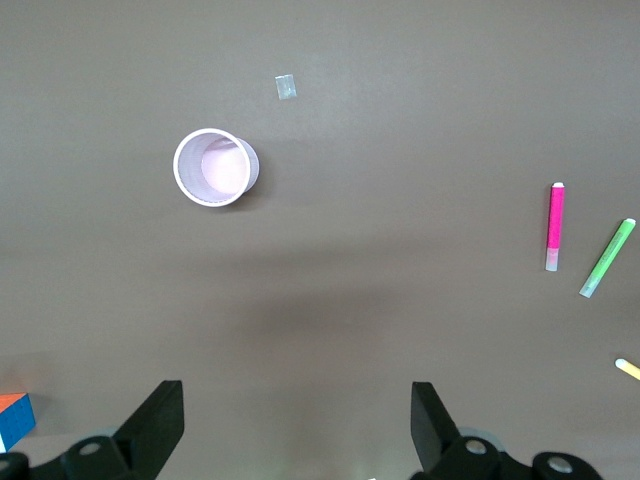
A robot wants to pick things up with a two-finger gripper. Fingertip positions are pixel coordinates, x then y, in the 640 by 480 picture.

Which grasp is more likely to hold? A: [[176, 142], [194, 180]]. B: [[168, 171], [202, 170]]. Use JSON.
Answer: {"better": "B", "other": "finger_hits_object"}

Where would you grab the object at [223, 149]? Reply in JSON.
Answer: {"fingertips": [[227, 179], [227, 219]]}

